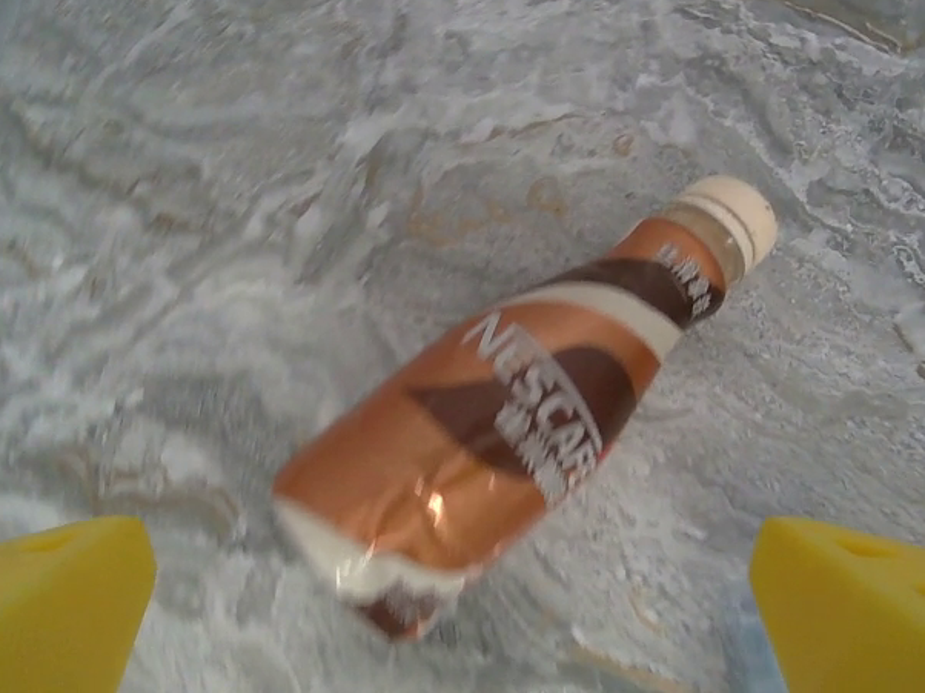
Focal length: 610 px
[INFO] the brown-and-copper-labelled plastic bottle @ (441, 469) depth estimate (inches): 6
